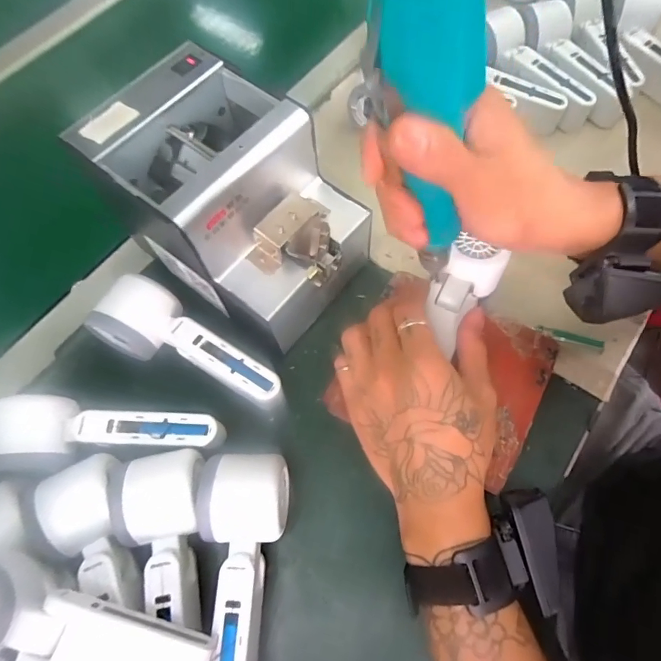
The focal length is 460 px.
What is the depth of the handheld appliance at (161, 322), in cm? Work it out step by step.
Edge pixels: (106, 292), (274, 404)
Real size ~ 16.1 cm
Size in pixels = sqrt((274 - 106)**2 + (404 - 292)**2) = 202 px
Depth = focal length * real size / size in pixels = 460 * 16.1 / 202 = 36.7 cm
